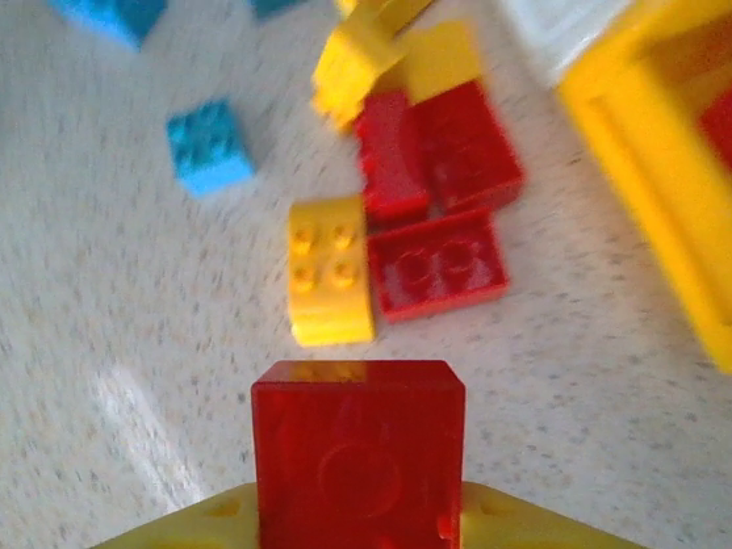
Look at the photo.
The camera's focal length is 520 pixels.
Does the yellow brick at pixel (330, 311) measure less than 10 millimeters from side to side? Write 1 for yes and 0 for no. 0
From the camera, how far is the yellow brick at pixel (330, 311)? 200 millimeters.
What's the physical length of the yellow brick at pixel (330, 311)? 59 millimeters.
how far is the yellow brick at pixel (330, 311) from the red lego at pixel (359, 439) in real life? 129 millimeters.
